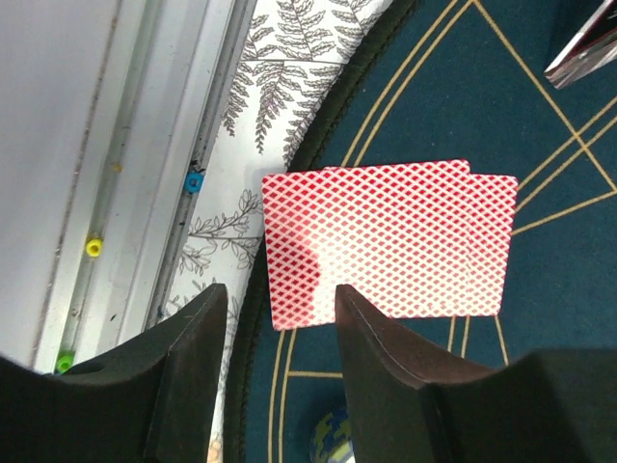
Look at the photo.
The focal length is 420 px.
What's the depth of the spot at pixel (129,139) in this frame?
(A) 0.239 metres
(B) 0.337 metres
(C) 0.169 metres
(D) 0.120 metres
(C)

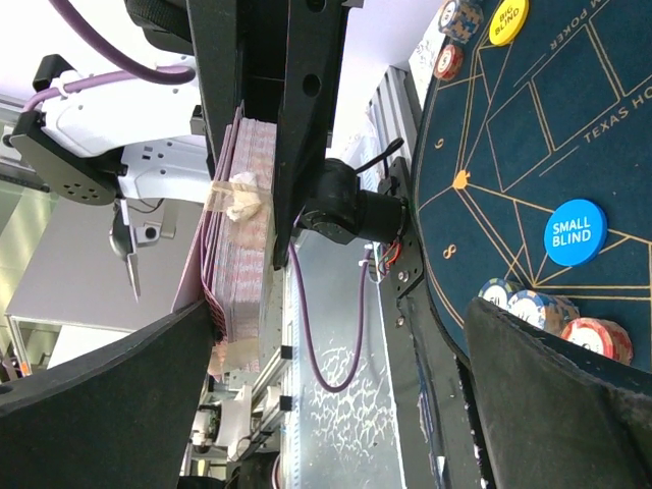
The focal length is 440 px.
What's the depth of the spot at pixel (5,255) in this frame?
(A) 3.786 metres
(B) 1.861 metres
(A)

